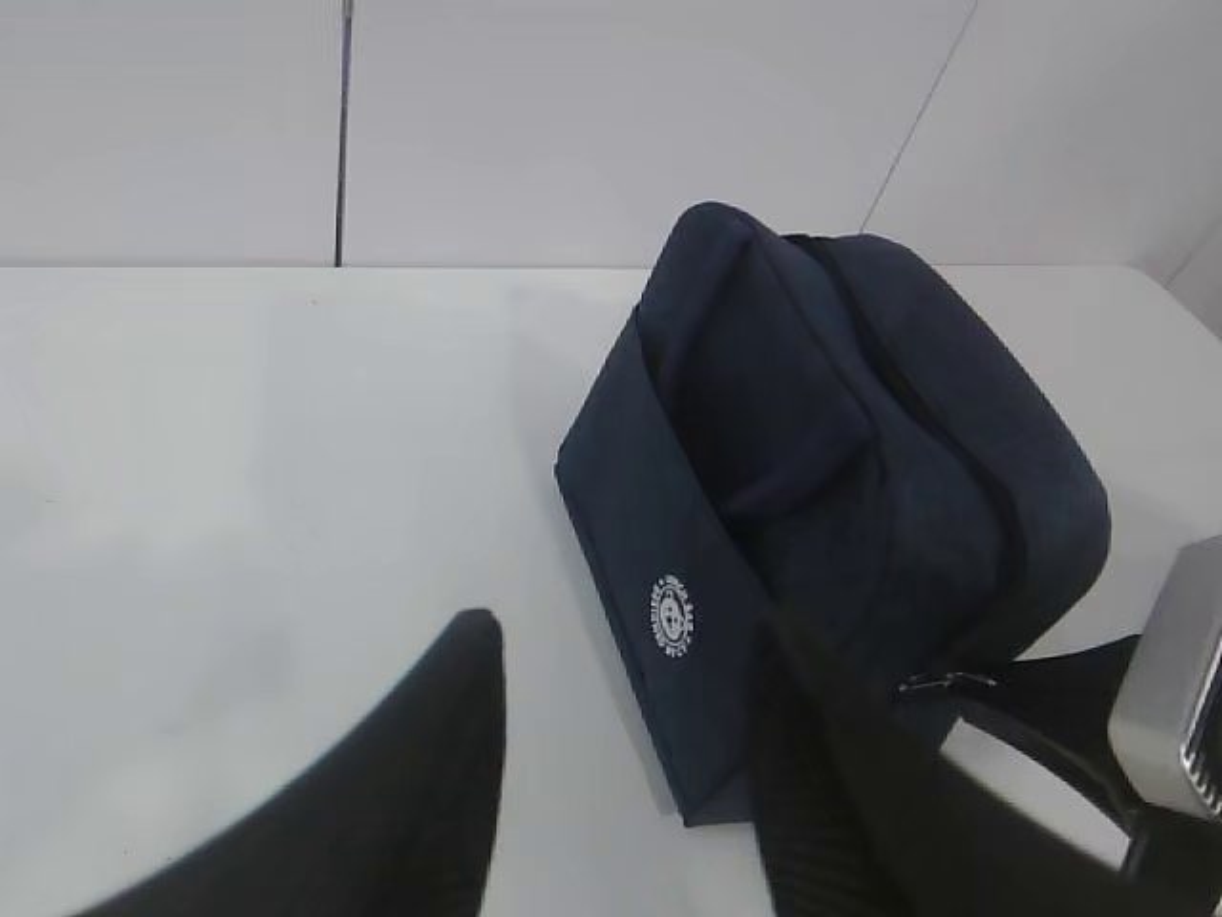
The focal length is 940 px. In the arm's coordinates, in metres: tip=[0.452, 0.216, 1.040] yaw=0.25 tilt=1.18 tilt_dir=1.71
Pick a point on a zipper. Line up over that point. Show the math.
Zipper: pixel (1012, 564)
Going straight down, the gripper lands: below the image
Gap right in the image ≈ 0.164 m
Gap up in the image ≈ 0.130 m
Image right, in the arm's axes = (cos(yaw), sin(yaw)) = (cos(0.25), sin(0.25)) = (0.969, 0.247)
Image up, in the arm's axes = (-sin(yaw), cos(yaw)) = (-0.247, 0.969)
Move = gap right × image right + gap up × image up = 0.164 × (0.969, 0.247) + 0.130 × (-0.247, 0.969) = (0.127, 0.166) m
Target = tip + move = (0.452, 0.216) + (0.127, 0.166) = (0.579, 0.382) m
Distance to move = √(0.127² + 0.166²) = 0.209 m
Lined up already (within 0.02 m)? 0.209 ≥ 0.02, so no
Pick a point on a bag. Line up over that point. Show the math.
Bag: pixel (808, 438)
Going straight down, the gripper lands: below the image
Gap right in the image ≈ 0.103 m
Gap up in the image ≈ 0.179 m
Image right, in the arm's axes = (cos(yaw), sin(yaw)) = (cos(0.25), sin(0.25)) = (0.969, 0.247)
Image up, in the arm's axes = (-sin(yaw), cos(yaw)) = (-0.247, 0.969)
Move = gap right × image right + gap up × image up = 0.103 × (0.969, 0.247) + 0.179 × (-0.247, 0.969) = (0.056, 0.199) m
Target = tip + move = (0.452, 0.216) + (0.056, 0.199) = (0.508, 0.415) m
Distance to move = √(0.056² + 0.199²) = 0.207 m
Lined up already (within 0.02 m)? 0.207 ≥ 0.02, so no
